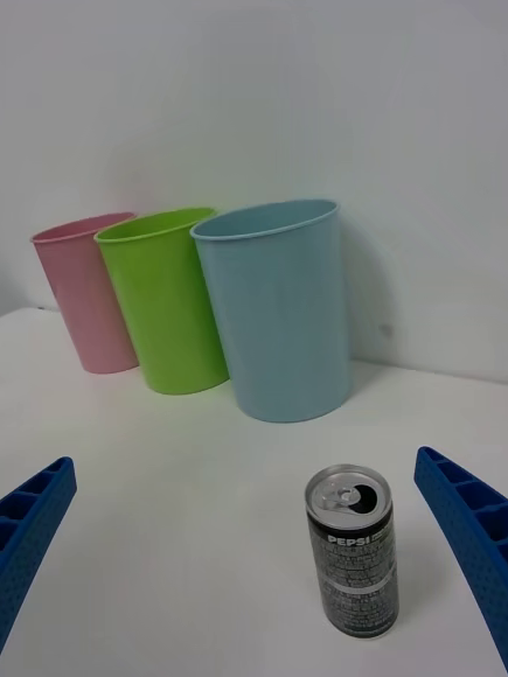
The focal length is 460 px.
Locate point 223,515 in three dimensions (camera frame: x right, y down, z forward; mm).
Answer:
(-28, 161, 417)

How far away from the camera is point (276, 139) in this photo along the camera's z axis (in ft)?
1.829

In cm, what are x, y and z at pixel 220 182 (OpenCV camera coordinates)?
(-4.7, -21.5, 63.2)

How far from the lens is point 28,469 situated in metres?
0.530

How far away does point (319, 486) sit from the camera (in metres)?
0.291

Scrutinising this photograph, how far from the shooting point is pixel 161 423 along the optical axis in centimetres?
57.2

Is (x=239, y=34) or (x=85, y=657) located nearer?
(x=85, y=657)

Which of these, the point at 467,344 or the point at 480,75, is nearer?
the point at 480,75

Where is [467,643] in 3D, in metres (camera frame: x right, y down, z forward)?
(0.133, 0.191, 0.287)

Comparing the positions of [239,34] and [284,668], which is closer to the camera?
[284,668]

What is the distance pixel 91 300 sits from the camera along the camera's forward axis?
2.184 feet

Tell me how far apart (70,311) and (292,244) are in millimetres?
402

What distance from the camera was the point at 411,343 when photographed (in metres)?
0.573

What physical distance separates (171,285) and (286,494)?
0.915ft

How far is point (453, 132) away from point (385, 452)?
320 mm

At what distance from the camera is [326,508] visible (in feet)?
0.901

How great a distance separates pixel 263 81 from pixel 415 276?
0.950 ft

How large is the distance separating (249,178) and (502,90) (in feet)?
0.980

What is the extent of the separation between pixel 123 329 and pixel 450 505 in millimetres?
631

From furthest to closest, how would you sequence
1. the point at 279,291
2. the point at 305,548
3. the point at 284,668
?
the point at 279,291 > the point at 305,548 > the point at 284,668

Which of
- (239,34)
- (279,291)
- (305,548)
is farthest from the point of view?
(239,34)

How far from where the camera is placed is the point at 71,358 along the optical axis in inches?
31.76

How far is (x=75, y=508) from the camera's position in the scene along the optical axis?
456mm
